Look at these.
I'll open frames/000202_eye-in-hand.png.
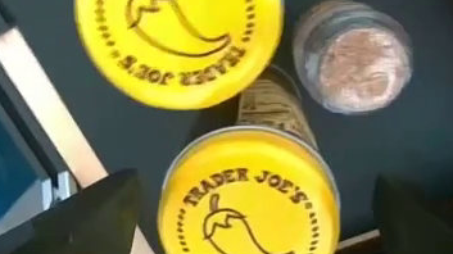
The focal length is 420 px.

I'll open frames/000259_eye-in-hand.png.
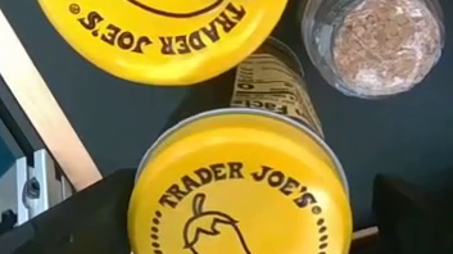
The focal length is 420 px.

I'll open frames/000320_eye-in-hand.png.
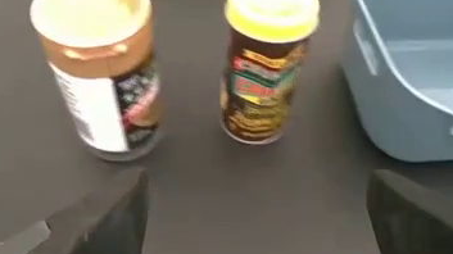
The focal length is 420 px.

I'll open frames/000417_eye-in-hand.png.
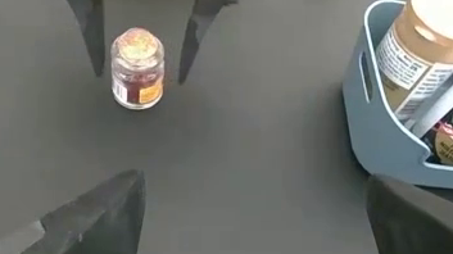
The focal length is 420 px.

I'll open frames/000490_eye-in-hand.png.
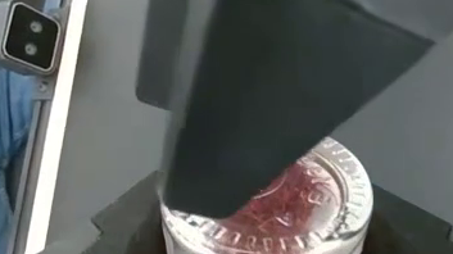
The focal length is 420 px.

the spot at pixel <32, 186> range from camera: 12.2 inches
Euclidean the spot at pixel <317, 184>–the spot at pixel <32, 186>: 11.1 inches
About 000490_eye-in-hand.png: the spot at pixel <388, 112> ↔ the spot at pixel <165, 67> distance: 6.2 inches
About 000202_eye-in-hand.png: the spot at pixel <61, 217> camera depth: 2.9 inches
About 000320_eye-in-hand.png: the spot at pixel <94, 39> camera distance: 7.7 inches
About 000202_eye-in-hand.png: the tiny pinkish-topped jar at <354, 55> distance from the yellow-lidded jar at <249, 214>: 2.7 inches
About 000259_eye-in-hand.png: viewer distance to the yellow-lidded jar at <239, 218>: 3.4 inches
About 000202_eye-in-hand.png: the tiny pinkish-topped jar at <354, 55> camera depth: 5.5 inches
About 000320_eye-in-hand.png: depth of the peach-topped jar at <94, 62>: 7.9 inches
